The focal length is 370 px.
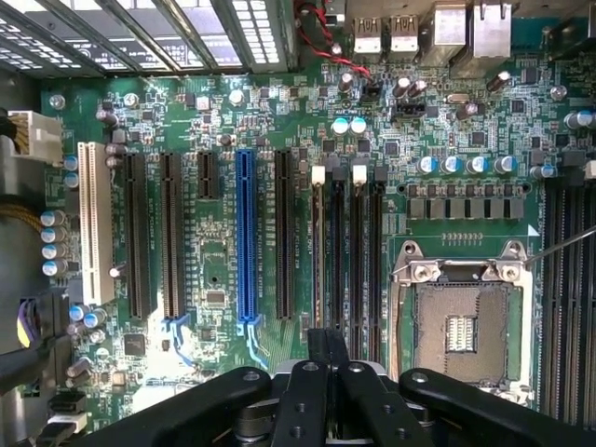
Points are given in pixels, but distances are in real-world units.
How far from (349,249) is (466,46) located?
0.112 m

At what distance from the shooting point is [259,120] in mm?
198

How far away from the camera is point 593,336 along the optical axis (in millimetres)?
195

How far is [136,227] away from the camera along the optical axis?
0.197 meters

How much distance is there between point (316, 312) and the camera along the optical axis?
0.658 ft

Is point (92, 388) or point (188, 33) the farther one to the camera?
point (92, 388)

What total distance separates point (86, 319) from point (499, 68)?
260mm

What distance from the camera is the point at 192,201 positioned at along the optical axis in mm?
202

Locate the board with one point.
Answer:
[215, 130]

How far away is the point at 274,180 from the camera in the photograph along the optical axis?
0.654 ft

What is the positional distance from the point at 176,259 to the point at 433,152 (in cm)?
15.1

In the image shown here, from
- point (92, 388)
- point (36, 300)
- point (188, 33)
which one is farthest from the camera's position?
point (92, 388)

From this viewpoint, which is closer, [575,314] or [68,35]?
[68,35]

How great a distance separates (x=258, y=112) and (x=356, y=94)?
0.053 meters

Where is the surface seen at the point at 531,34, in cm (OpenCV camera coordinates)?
(11.8, -9.8, 18.3)

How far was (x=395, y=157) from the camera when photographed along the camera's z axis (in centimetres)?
19.6

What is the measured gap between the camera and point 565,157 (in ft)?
0.621

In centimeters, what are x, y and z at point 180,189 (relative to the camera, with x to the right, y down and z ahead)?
(-6.4, -2.1, 20.0)
